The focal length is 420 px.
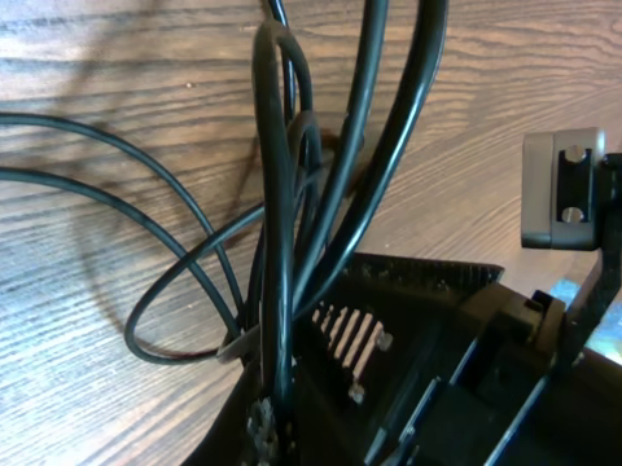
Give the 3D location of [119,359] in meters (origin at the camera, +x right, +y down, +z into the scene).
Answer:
(-0.083, 0.055, 0.177)

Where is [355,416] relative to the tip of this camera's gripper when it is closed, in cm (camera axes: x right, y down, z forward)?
(2.2, 2.8, 4.8)

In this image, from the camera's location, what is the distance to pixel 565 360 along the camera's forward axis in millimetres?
143

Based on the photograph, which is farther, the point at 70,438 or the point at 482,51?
the point at 482,51

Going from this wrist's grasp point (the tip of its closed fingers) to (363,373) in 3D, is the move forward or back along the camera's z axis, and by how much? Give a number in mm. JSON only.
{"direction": "forward", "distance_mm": 51}

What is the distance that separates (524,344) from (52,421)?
0.179 m

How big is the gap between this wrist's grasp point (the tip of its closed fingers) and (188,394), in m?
0.142

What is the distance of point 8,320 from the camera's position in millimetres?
138

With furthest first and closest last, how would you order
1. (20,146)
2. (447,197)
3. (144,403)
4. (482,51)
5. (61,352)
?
(447,197), (482,51), (144,403), (61,352), (20,146)

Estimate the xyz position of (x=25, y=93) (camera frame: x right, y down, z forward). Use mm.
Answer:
(-85, -41, 118)

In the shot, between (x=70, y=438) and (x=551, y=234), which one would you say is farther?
(x=70, y=438)

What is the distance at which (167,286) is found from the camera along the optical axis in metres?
0.181

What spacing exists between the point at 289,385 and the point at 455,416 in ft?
0.250

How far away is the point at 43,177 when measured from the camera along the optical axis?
12.9cm

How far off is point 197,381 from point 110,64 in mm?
157

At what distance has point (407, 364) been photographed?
135mm

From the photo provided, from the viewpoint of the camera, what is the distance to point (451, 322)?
131 mm

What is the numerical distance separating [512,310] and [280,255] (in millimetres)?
103

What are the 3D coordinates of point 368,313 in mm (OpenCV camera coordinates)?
(21, 29, 155)

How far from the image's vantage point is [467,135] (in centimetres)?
32.5

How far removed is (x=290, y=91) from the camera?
0.600 feet

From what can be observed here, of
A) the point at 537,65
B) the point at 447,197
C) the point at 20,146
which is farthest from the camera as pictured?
the point at 537,65

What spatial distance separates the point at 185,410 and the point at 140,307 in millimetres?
79

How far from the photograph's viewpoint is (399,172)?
0.278m

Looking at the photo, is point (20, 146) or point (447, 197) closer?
point (20, 146)

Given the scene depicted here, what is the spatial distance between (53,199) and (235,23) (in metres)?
0.092

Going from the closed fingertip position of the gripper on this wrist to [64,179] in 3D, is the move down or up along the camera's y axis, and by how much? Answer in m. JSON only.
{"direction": "up", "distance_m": 0.052}
